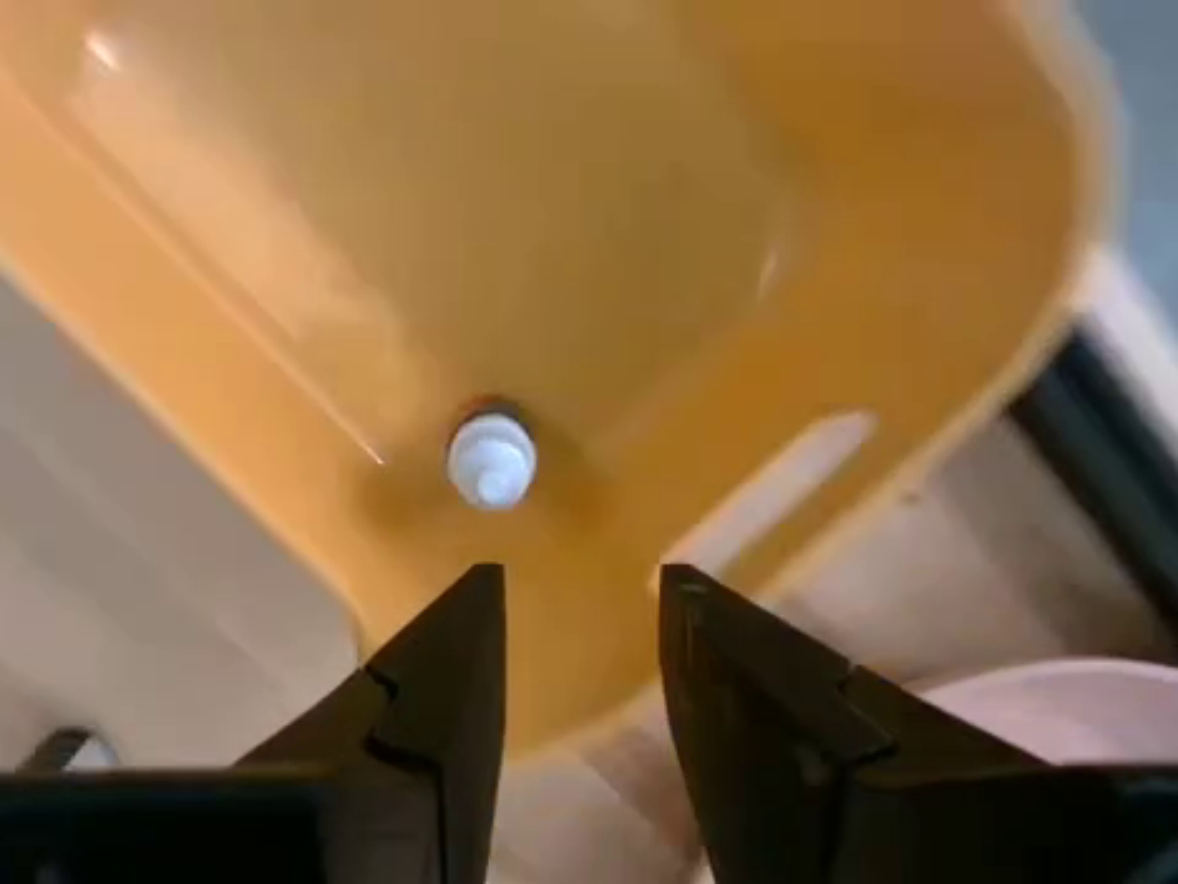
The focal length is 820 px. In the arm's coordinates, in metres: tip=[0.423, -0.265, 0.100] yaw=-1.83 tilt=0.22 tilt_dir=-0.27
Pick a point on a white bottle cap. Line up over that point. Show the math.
White bottle cap: pixel (489, 452)
Spot straight below the gripper: (553, 478)
Gap right in the image ≈ -0.015 m
Gap up in the image ≈ 0.009 m
Image right, in the arm's axes = (cos(yaw), sin(yaw)) = (cos(-1.83), sin(-1.83)) = (-0.256, -0.967)
Image up, in the arm's axes = (-sin(yaw), cos(yaw)) = (0.967, -0.256)
Move = gap right * image right + gap up * image up = -0.015 * (-0.256, -0.967) + 0.009 * (0.967, -0.256) = (0.013, 0.012) m
Target = tip + move = (0.423, -0.265) + (0.013, 0.012) = (0.436, -0.253) m
Distance to move = sqrt(0.013^2 + 0.012^2) = 0.018 m
Lined up to begin with (within 0.02 m)? 0.018 < 0.02, so yes
